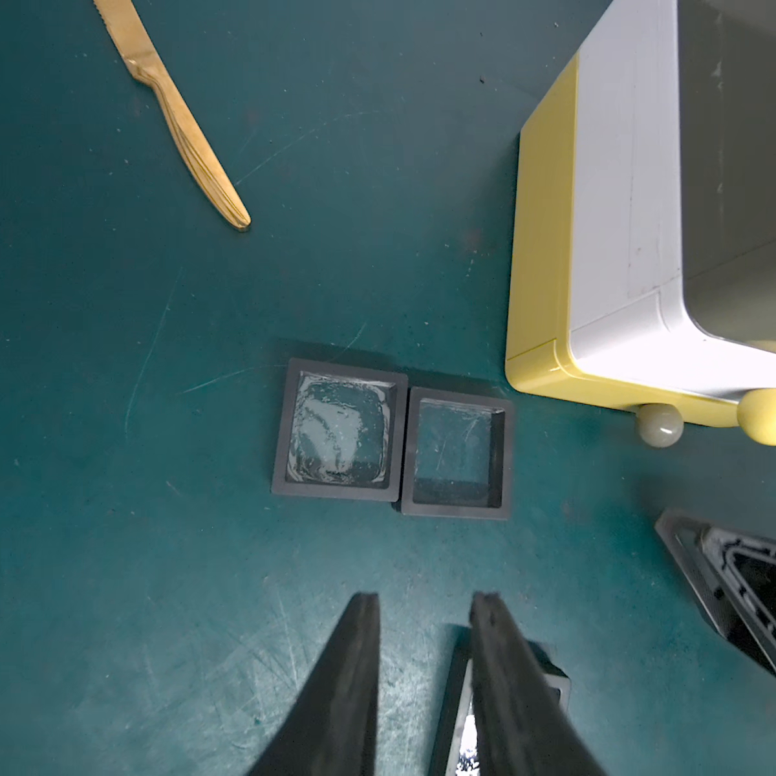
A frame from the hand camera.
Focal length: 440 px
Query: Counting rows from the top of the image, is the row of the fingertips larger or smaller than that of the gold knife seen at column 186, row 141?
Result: The row number is larger for the fingertips.
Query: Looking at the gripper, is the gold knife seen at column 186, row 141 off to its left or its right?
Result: My answer: left.
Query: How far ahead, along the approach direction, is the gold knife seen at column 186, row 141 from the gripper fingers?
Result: Approximately 0.220 m.
